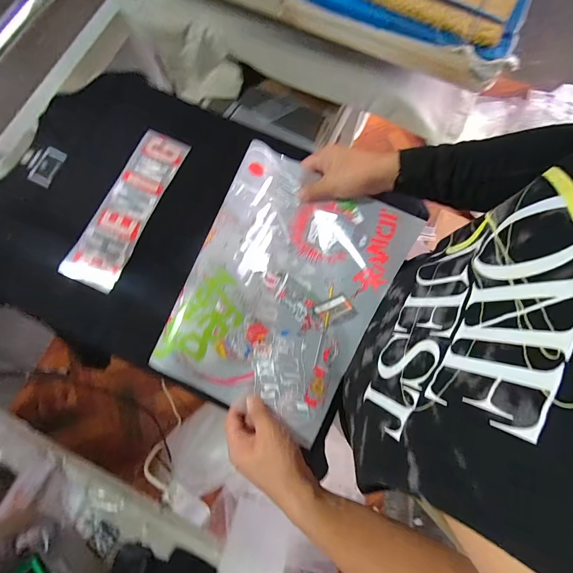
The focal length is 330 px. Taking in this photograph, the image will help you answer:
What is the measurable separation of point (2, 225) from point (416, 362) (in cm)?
61.8

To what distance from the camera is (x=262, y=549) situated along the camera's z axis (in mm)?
535

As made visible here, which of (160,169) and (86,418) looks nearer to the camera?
(160,169)

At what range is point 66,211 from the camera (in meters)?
0.55

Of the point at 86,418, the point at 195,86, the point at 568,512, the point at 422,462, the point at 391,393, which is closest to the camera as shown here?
the point at 568,512

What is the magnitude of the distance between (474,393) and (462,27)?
1.528 feet

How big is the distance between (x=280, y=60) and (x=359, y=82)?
0.468ft

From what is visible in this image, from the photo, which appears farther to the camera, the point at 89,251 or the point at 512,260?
the point at 89,251

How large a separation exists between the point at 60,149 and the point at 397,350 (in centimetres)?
60.1

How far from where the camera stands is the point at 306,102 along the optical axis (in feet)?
2.15

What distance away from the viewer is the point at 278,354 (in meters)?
0.45

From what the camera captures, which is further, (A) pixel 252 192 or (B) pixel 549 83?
(B) pixel 549 83

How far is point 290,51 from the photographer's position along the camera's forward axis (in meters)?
0.57

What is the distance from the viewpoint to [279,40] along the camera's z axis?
1.905 feet

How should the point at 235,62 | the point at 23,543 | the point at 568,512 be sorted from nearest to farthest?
1. the point at 568,512
2. the point at 23,543
3. the point at 235,62

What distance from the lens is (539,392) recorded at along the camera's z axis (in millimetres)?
168

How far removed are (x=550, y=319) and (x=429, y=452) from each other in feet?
0.35

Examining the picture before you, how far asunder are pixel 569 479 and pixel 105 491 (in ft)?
2.05

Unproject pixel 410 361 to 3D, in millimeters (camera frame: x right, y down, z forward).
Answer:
(106, 65, 284)

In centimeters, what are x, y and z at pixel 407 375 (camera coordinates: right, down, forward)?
(10.2, 7.5, 27.9)

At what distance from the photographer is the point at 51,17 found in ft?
2.45

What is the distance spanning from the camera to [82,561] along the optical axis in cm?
49.8

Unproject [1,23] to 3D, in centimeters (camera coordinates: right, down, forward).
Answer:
(-49.3, -45.5, 57.4)
